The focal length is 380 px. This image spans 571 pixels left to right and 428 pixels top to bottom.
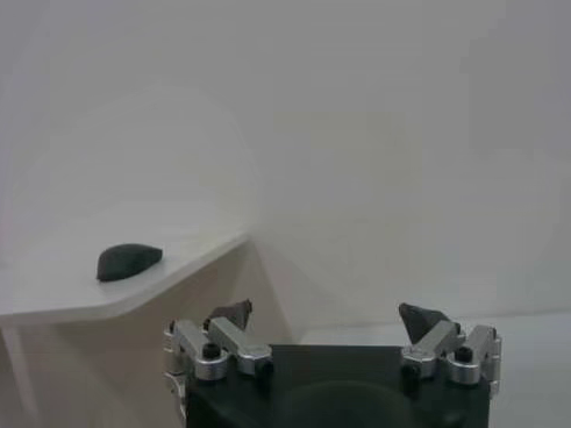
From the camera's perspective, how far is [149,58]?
708mm

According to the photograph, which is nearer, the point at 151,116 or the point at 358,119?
the point at 358,119

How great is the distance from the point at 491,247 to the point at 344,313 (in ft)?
0.92

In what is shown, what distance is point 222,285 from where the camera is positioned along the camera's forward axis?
2.502 ft

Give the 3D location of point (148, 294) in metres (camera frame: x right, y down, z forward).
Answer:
(-0.160, 0.094, 0.458)

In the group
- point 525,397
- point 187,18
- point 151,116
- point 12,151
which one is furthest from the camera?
point 12,151

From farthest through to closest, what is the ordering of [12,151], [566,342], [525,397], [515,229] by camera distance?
[12,151] → [515,229] → [566,342] → [525,397]

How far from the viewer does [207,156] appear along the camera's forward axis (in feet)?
2.35

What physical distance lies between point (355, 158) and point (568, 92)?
1.080 ft

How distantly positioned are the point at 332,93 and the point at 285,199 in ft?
0.65

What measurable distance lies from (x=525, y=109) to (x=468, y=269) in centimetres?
26.6

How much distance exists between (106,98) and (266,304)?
49.7 centimetres

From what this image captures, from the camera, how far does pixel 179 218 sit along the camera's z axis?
75.8 cm

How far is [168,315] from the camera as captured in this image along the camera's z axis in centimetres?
81.5

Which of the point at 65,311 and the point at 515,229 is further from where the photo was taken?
the point at 515,229

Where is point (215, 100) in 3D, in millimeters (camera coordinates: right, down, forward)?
(-123, -201, 689)

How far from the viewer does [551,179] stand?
56.0 cm

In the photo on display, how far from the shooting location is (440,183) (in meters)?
0.61

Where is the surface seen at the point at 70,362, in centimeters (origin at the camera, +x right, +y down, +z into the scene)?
(-50.1, 34.6, 92.3)

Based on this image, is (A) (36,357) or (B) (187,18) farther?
(A) (36,357)

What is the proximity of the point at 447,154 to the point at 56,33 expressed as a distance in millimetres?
748

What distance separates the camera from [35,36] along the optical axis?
2.498 feet

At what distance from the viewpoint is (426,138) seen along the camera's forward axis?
0.60 meters
